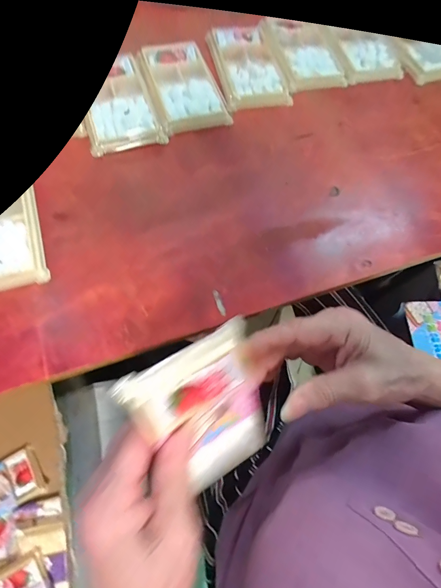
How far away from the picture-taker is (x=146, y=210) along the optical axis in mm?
325

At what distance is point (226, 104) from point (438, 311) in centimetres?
53.7

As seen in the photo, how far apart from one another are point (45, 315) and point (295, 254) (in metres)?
0.228

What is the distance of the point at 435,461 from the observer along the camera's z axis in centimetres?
21.6

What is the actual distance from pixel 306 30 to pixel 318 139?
17.9 centimetres

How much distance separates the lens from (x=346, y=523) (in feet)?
0.678

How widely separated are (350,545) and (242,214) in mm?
268

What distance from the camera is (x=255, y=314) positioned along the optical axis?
0.286 m

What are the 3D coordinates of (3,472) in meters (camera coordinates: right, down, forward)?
(-0.340, 0.279, 0.506)

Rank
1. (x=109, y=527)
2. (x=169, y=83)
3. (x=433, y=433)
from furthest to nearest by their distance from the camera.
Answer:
1. (x=169, y=83)
2. (x=433, y=433)
3. (x=109, y=527)

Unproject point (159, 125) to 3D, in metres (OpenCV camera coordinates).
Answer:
(-0.065, -0.180, 0.345)

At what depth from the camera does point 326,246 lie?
0.317 metres

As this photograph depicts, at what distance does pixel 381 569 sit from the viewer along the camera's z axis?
174mm

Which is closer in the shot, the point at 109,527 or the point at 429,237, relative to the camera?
the point at 109,527

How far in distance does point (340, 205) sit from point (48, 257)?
28.9cm

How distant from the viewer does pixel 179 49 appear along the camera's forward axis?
395 mm

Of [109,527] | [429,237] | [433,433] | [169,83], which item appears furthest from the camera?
[169,83]

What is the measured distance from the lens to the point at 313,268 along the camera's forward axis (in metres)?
0.309

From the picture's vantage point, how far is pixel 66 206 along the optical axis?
1.018ft

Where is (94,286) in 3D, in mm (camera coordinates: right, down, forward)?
(-110, -6, 281)

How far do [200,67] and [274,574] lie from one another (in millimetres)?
490

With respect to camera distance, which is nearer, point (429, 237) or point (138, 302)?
point (138, 302)

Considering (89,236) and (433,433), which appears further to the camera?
(89,236)
